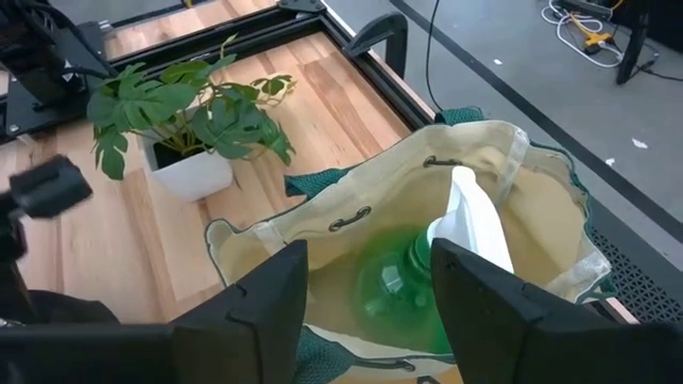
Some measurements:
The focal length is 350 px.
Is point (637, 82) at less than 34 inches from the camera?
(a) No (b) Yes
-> (a) No
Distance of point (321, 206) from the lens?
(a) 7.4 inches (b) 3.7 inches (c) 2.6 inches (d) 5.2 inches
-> (a) 7.4 inches
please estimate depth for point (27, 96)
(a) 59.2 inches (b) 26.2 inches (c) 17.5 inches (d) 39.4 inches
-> (c) 17.5 inches
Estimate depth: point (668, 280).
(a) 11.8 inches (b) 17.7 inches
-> (b) 17.7 inches
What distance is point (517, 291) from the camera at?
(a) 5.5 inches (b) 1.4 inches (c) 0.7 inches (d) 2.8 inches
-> (d) 2.8 inches
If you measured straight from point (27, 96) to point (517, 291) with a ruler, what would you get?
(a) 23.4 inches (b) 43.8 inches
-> (a) 23.4 inches
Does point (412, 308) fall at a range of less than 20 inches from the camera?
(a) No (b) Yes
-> (b) Yes
